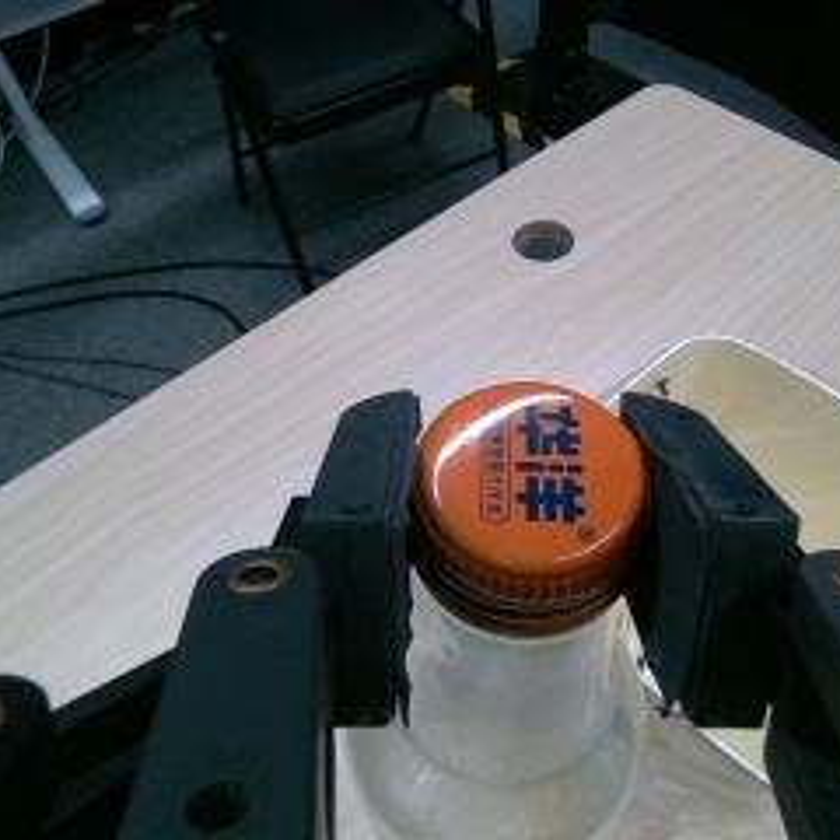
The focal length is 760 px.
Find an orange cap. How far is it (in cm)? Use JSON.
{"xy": [530, 481], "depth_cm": 8.9}
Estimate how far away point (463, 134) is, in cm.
176.0
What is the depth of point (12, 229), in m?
1.691
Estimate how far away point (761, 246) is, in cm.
59.2
